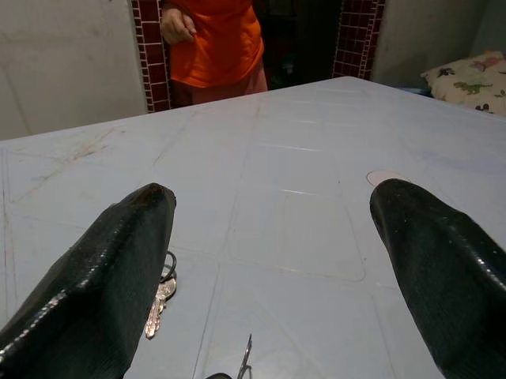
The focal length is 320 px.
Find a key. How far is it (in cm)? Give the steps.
Location: (166, 290)
Opposite edges: (146, 335), (170, 279)
Size in the image = sqrt((170 - 146)^2 + (335 - 279)^2) = 61 px
Physical size: about 4.2 cm
Depth = focal length * physical size / size in the image = 320 * 4.2 / 61 = 22.0 cm
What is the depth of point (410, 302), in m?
0.082
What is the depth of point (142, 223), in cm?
7.5
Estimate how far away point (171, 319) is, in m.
0.210
